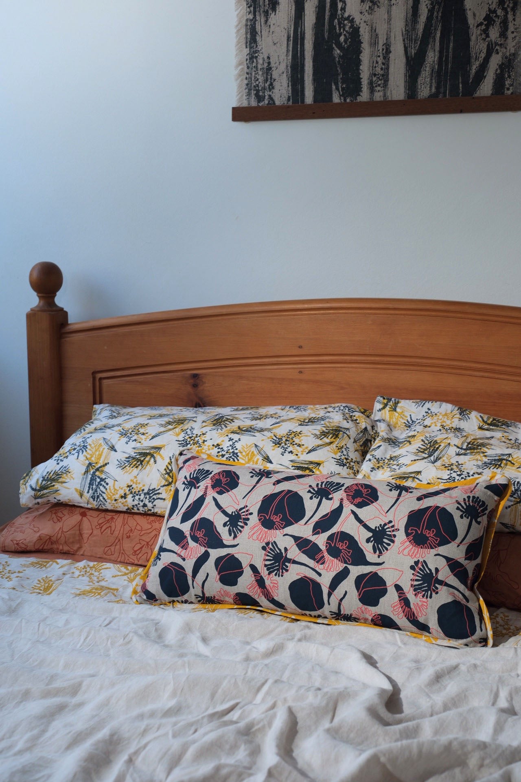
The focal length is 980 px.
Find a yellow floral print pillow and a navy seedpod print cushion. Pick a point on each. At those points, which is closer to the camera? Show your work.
Yellow floral print pillow: at (220, 432), depth ≈ 186.2 cm
Navy seedpod print cushion: at (328, 548), depth ≈ 155.3 cm
Compare the depths: 155.3 < 186.2
Closer to the camera: navy seedpod print cushion
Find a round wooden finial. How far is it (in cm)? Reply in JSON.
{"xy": [46, 284], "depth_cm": 215.8}
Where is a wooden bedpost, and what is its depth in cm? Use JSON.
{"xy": [45, 363], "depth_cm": 216.8}
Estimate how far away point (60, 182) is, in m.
2.25
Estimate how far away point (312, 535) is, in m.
1.57
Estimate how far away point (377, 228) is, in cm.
209.1
